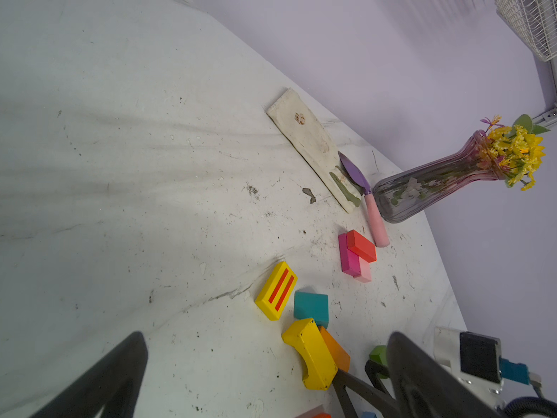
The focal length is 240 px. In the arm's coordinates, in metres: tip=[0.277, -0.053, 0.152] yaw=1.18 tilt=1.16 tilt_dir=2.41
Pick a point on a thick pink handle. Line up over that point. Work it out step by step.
Thick pink handle: at (378, 230)
Spot straight below the gripper: (158, 363)
Error right in the image: about 0.366 m
Error up in the image: about 0.218 m
Image right, in the arm's axes = (cos(yaw), sin(yaw)) = (cos(1.18), sin(1.18)) = (0.381, 0.925)
Image up, in the arm's axes = (-sin(yaw), cos(yaw)) = (-0.925, 0.381)
Move = error right * image right + error up * image up = 0.366 * (0.381, 0.925) + 0.218 * (-0.925, 0.381) = (-0.062, 0.422) m
Target = tip + move = (0.277, -0.053) + (-0.062, 0.422) = (0.215, 0.369) m
Distance to move = sqrt((-0.062)^2 + 0.422^2) = 0.427 m
Already lined up (within 0.02 m)? 0.427 >= 0.02, so no
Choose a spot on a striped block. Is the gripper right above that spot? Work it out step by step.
Striped block: at (273, 296)
Spot straight below the gripper: (158, 363)
Error right in the image: about 0.103 m
Error up in the image: about 0.060 m
Image right, in the arm's axes = (cos(yaw), sin(yaw)) = (cos(1.18), sin(1.18)) = (0.381, 0.925)
Image up, in the arm's axes = (-sin(yaw), cos(yaw)) = (-0.925, 0.381)
Move = error right * image right + error up * image up = 0.103 * (0.381, 0.925) + 0.060 * (-0.925, 0.381) = (-0.016, 0.118) m
Target = tip + move = (0.277, -0.053) + (-0.016, 0.118) = (0.261, 0.065) m
Distance to move = sqrt((-0.016)^2 + 0.118^2) = 0.119 m
Lined up (within 0.02 m)? 0.119 >= 0.02, so no
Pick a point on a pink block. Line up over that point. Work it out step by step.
Pink block: at (349, 258)
Spot straight below the gripper: (158, 363)
Error right in the image: about 0.258 m
Error up in the image: about 0.138 m
Image right, in the arm's axes = (cos(yaw), sin(yaw)) = (cos(1.18), sin(1.18)) = (0.381, 0.925)
Image up, in the arm's axes = (-sin(yaw), cos(yaw)) = (-0.925, 0.381)
Move = error right * image right + error up * image up = 0.258 * (0.381, 0.925) + 0.138 * (-0.925, 0.381) = (-0.029, 0.291) m
Target = tip + move = (0.277, -0.053) + (-0.029, 0.291) = (0.248, 0.238) m
Distance to move = sqrt((-0.029)^2 + 0.291^2) = 0.292 m
Already lined up (within 0.02 m)? 0.292 >= 0.02, so no
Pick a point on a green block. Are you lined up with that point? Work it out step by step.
Green block: at (378, 354)
Spot straight below the gripper: (158, 363)
Error right in the image: about 0.293 m
Error up in the image: about 0.015 m
Image right, in the arm's axes = (cos(yaw), sin(yaw)) = (cos(1.18), sin(1.18)) = (0.381, 0.925)
Image up, in the arm's axes = (-sin(yaw), cos(yaw)) = (-0.925, 0.381)
Move = error right * image right + error up * image up = 0.293 * (0.381, 0.925) + 0.015 * (-0.925, 0.381) = (0.098, 0.277) m
Target = tip + move = (0.277, -0.053) + (0.098, 0.277) = (0.375, 0.224) m
Distance to move = sqrt(0.098^2 + 0.277^2) = 0.294 m
Lined up (within 0.02 m)? 0.294 >= 0.02, so no
